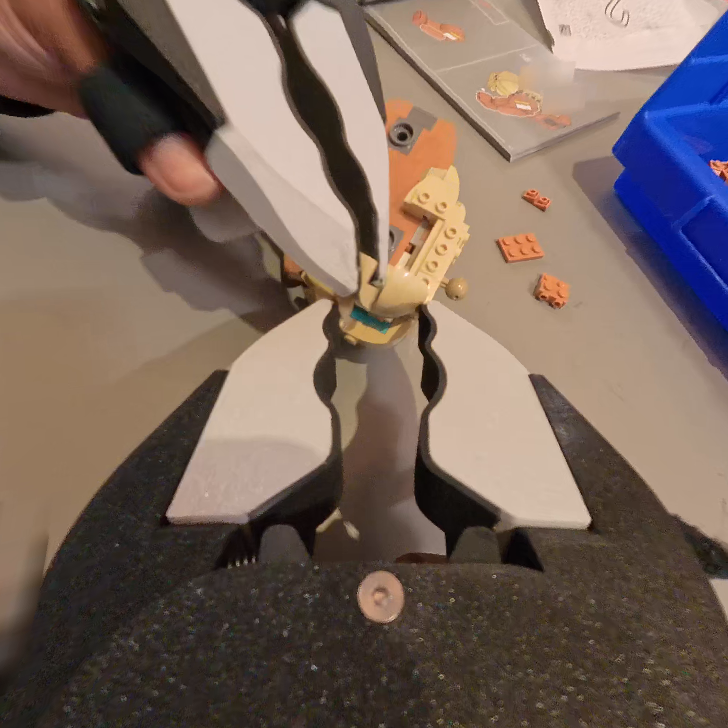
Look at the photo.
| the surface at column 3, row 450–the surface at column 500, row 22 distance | 440 millimetres |
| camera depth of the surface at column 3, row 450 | 150 millimetres |
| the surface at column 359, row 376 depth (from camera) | 176 millimetres |
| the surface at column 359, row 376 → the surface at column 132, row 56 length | 131 millimetres |
